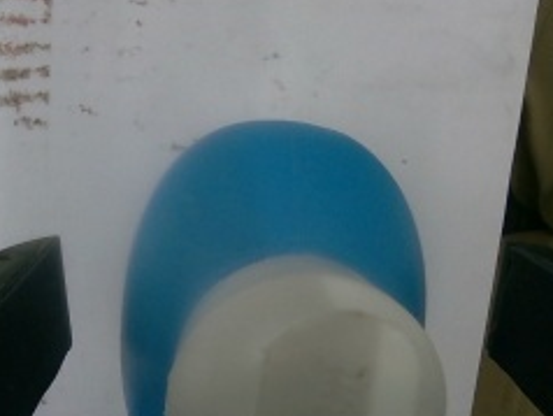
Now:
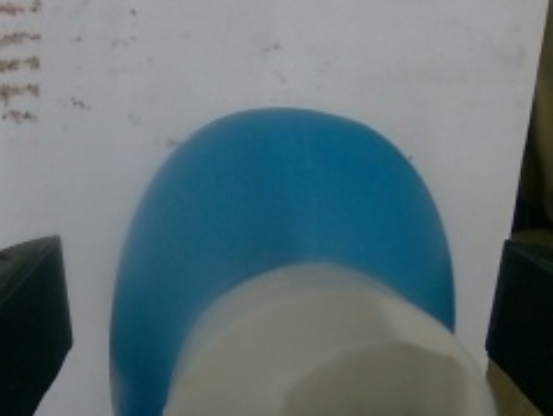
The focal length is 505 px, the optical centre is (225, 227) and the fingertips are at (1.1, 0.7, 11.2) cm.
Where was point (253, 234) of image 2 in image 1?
[248, 231]
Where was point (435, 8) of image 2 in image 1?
[428, 18]
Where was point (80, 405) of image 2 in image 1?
[86, 401]
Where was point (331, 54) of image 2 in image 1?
[328, 63]
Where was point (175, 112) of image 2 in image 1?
[179, 118]
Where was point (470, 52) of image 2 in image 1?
[461, 60]
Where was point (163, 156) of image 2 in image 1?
[169, 161]
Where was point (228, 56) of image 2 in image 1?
[230, 65]
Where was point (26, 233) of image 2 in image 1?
[34, 233]
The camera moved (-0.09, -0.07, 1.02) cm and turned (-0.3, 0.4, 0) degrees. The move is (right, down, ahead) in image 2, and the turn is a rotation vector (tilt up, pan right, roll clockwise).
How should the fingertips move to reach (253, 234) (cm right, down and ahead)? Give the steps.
Match in image 1: (248, 231)
Lens distortion: small
With the camera's turn undone = (248, 231) rotated by (0.3, -0.4, 0) degrees = (244, 228)
Parallax in x = 244 - 253 = -9 px, too small to triangulate
Depth ~ 8.0 cm
Right of the camera = (x - centre x) * depth / focal length = (253 - 225) * 8.0 / 505 = 0.4 cm
Down from the camera = (y - centre y) * depth / focal length = (234 - 227) * 8.0 / 505 = 0.1 cm
Offset = (right, down, depth) - fingertips = (0.4, 0.1, 8.0) - (1.1, 0.7, 11.2) = (-0.7, -0.6, -3.2) cm
If I closed now, would that point be between the fingertips? maybe
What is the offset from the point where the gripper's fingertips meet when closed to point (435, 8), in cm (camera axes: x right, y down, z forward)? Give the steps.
Match in image 1: (428, 18)
Lens distortion: small
With the camera's turn undone = (428, 18) rotated by (0.3, -0.4, 0) degrees = (424, 15)
Parallax in x = 424 - 435 = -11 px
Pixels from centre = 424 - 225 = 199 px
Depth = (focal length * move right - pixels from centre * move ahead) / parallax = (505 * (-0.09) - 199 * 1.02) / (-11) = (-45.45 - 202.98) / (-11) = -248.43 / (-11) = 22.6 cm
Right of the camera ~ 9.5 cm
Down from the camera ~ -9.9 cm
Offset = (right, down, depth) - fingertips = (9.5, -9.9, 22.6) - (1.1, 0.7, 11.2) = (8.4, -10.6, 11.4) cm
If I closed now, would that point be between the fingertips? no
